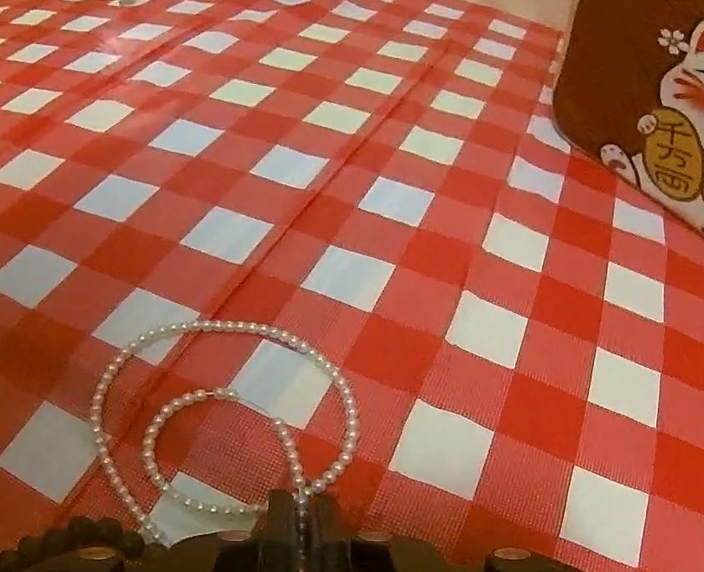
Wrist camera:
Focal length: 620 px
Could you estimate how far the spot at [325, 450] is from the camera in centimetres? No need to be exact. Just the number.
18
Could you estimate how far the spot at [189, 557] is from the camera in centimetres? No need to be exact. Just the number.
8
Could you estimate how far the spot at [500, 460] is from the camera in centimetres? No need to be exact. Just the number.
18
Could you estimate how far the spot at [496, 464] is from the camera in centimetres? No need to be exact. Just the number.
18
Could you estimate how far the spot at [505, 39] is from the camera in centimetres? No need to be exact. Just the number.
44
